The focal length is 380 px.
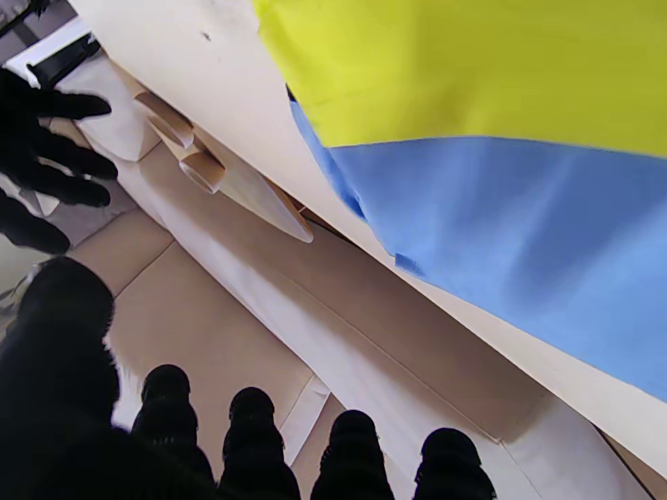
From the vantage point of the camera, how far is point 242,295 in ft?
2.005

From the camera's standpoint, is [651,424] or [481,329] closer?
[651,424]

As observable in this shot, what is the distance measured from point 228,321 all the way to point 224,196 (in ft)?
0.781

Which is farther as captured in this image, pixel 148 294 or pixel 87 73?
pixel 87 73

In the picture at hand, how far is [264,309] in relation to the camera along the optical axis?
1.932 ft

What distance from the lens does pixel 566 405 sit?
0.468m

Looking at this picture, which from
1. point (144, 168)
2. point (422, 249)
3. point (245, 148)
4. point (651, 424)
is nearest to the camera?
point (422, 249)

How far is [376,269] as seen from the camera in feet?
1.870

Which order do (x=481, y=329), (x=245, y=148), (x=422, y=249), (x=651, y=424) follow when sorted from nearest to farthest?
(x=422, y=249), (x=651, y=424), (x=481, y=329), (x=245, y=148)

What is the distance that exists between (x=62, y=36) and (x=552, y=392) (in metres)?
1.657

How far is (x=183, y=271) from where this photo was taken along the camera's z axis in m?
0.649

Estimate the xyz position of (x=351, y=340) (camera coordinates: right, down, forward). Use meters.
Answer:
(0.023, 0.124, 0.524)

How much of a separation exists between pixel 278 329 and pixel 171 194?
0.360m

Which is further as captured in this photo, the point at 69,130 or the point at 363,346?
the point at 69,130

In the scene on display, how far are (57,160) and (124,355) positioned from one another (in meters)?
0.432

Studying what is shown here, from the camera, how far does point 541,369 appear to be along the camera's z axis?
41.5cm

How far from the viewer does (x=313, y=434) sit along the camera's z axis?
50.3 centimetres

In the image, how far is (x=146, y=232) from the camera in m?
0.699

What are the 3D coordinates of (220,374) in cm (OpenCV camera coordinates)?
(-17.3, 19.0, 55.6)

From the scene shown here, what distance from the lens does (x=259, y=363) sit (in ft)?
1.837

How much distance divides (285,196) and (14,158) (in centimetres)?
42.8

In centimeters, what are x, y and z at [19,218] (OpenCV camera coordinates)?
(-19.2, -2.0, 20.7)

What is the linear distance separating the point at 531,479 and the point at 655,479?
122 mm
